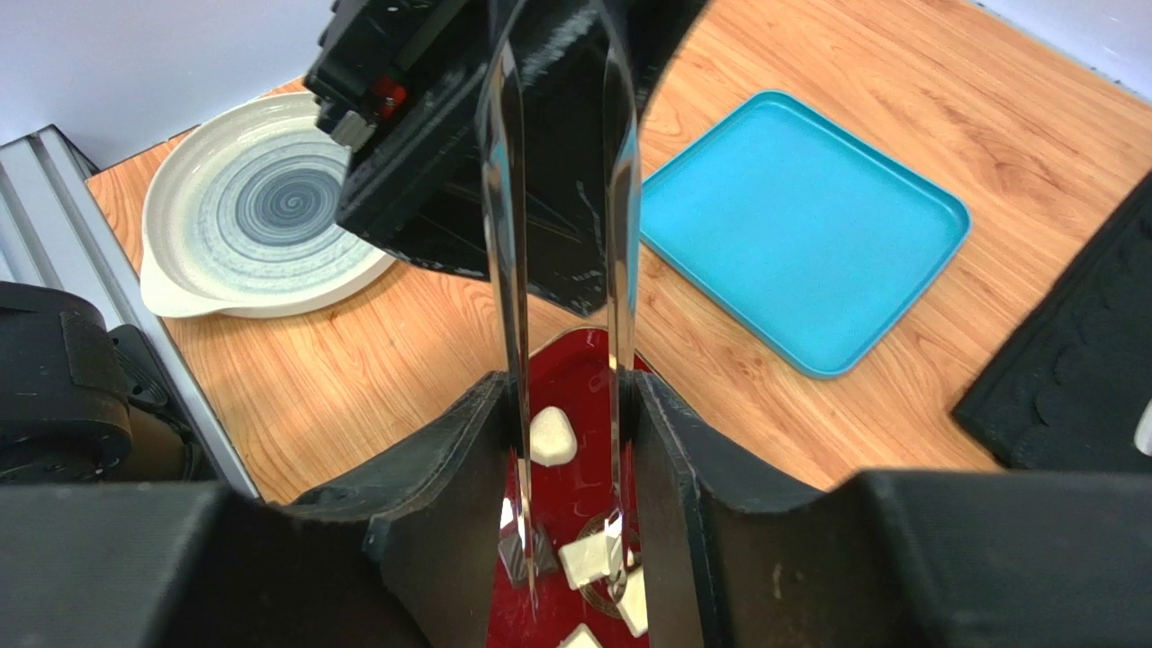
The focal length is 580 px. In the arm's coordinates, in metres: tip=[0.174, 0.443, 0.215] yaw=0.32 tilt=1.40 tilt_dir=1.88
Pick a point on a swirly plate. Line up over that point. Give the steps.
Swirly plate: pixel (257, 216)
Going straight down, the gripper lands at: (567, 529)
Gap right in the image ≈ -0.214 m
Gap up in the image ≈ 0.204 m
Image right, in the arm's axes = (cos(yaw), sin(yaw)) = (cos(0.32), sin(0.32)) = (0.949, 0.315)
Image up, in the arm's axes = (-sin(yaw), cos(yaw)) = (-0.315, 0.949)
Move = gap right × image right + gap up × image up = -0.214 × (0.949, 0.315) + 0.204 × (-0.315, 0.949) = (-0.267, 0.126) m
Goal = tip + move = (0.174, 0.443) + (-0.267, 0.126) = (-0.093, 0.569) m
Distance to move = √((-0.267)² + 0.126²) = 0.295 m
Lined up before moving (within 0.02 m)? 0.295 ≥ 0.02, so no
